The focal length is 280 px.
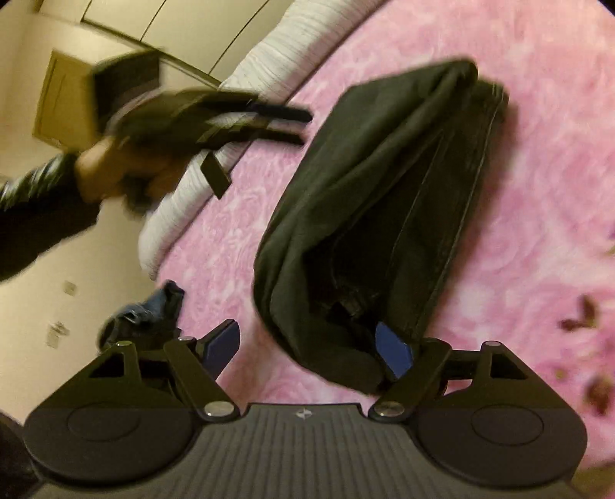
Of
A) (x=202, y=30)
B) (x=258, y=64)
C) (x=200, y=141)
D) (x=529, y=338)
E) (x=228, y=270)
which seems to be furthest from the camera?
(x=202, y=30)

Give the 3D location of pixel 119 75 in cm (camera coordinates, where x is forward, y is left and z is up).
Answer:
(15.6, 15.0, 14.8)

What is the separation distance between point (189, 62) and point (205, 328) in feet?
6.308

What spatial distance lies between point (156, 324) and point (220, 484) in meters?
0.780

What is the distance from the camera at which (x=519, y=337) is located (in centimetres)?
13.7

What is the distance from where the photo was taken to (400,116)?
0.190 metres

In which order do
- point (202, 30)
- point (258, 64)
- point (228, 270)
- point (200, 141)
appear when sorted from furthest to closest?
point (202, 30) > point (258, 64) > point (228, 270) > point (200, 141)

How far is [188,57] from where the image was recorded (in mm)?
1501

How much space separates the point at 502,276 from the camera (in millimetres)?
161

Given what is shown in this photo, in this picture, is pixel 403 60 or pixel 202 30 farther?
pixel 202 30

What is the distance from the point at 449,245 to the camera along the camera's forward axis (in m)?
0.188

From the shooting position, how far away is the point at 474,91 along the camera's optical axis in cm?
18.1

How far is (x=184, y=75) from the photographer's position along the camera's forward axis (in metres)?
1.574

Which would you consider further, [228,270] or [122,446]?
[228,270]

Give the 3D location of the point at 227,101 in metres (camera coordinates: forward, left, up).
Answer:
(0.202, 0.064, 0.129)

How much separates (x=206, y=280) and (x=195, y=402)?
0.626 m

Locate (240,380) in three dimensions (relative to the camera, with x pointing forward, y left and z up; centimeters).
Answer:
(37.7, 9.3, -18.1)

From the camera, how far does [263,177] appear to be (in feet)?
1.930

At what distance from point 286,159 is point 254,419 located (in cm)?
52.4

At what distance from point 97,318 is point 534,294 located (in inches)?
88.34

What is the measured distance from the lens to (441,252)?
19.0 cm

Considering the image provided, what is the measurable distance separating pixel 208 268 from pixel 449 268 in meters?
0.586
